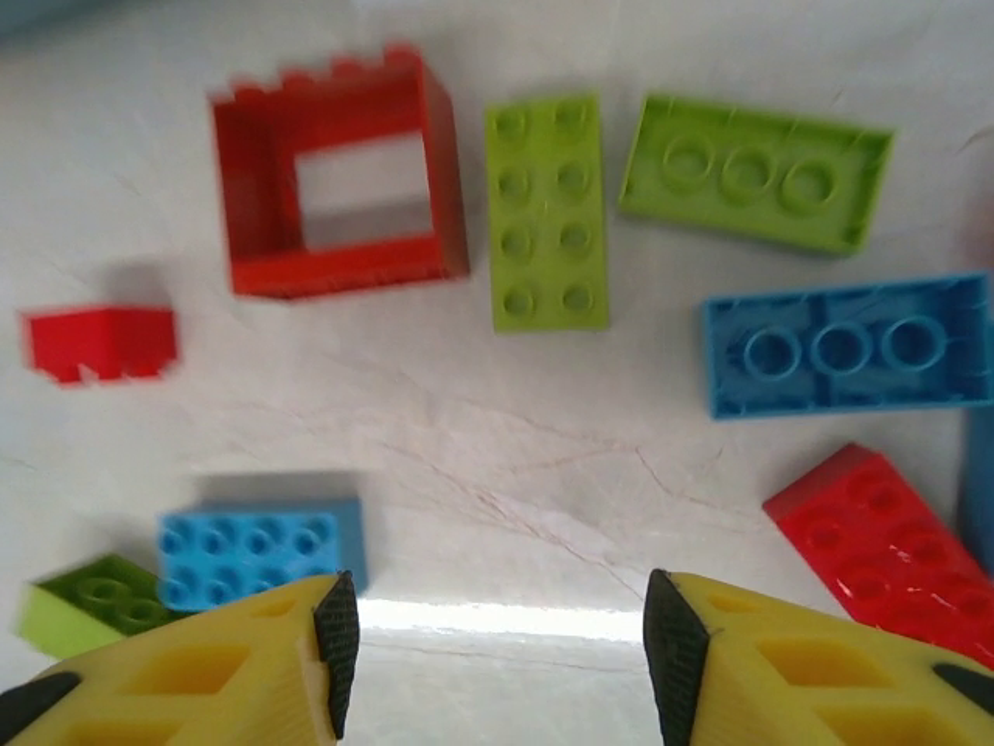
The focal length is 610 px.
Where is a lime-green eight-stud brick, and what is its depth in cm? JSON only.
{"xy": [545, 210], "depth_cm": 16.5}
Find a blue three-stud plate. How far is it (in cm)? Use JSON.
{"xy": [853, 345], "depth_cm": 15.0}
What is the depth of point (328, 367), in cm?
20.3
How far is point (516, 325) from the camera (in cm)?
17.0
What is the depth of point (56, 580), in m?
0.200
